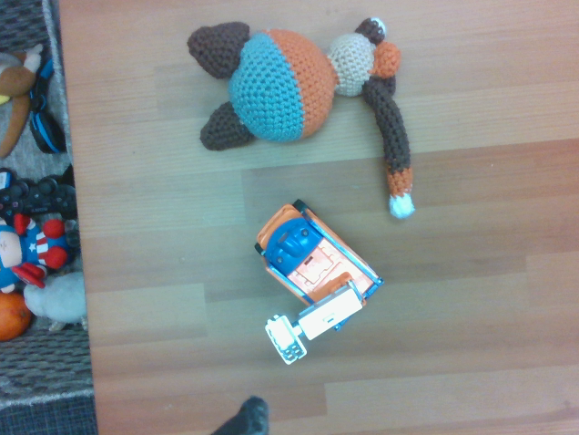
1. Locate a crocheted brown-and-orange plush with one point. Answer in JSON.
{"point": [289, 85]}
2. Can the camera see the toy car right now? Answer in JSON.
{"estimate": true}
